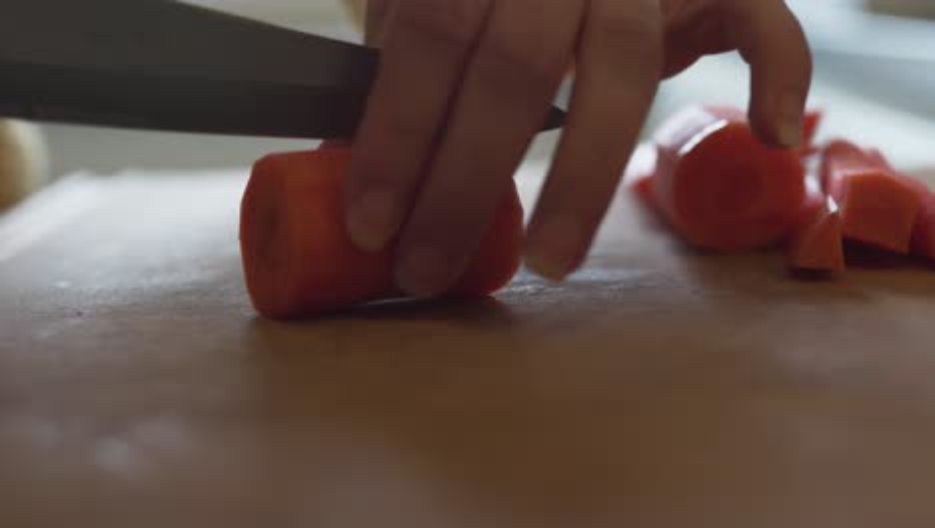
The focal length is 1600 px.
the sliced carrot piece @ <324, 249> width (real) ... 0.04 m
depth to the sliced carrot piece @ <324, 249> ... 0.37 m
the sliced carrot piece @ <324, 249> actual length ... 0.07 m
